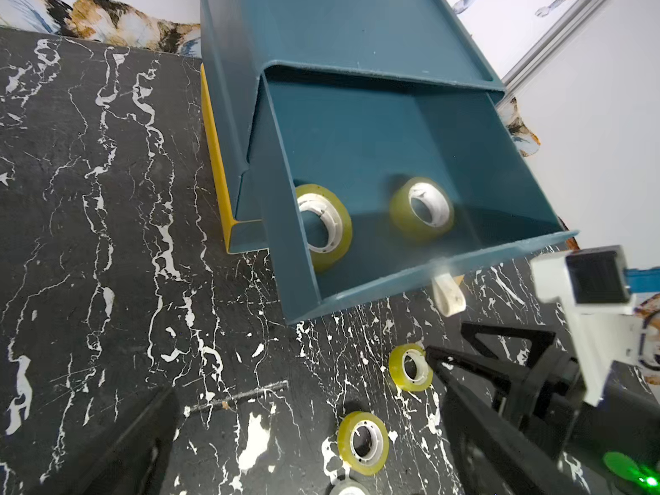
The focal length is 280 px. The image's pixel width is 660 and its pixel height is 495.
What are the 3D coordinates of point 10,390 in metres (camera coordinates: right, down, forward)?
(-0.250, 0.105, 0.208)

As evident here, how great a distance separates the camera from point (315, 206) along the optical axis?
0.605 ft

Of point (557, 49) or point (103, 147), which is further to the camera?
point (557, 49)

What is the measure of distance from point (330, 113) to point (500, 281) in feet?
1.282

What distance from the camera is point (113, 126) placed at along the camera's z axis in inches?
12.68

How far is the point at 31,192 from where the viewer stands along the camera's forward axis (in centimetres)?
26.3

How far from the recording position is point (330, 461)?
0.279m

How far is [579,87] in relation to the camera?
0.590m

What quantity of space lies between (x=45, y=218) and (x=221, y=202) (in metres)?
0.166

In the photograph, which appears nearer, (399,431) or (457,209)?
(457,209)

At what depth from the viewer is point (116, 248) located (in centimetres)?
27.5

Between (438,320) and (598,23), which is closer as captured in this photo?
(438,320)

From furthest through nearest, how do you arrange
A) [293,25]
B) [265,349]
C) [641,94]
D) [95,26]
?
1. [641,94]
2. [95,26]
3. [265,349]
4. [293,25]

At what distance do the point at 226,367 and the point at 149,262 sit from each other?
12.8 centimetres

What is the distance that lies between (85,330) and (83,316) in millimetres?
13

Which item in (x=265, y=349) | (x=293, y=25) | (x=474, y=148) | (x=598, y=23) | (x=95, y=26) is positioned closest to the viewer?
(x=293, y=25)

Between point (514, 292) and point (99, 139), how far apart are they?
2.007 ft

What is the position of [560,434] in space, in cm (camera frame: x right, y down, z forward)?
(15.5, 11.8, 20.4)

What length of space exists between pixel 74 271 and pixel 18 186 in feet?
0.343

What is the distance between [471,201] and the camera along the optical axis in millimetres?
249

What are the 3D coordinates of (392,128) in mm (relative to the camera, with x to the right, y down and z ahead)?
(55, -101, 258)

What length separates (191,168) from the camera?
339 mm

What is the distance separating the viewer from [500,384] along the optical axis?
0.780 ft
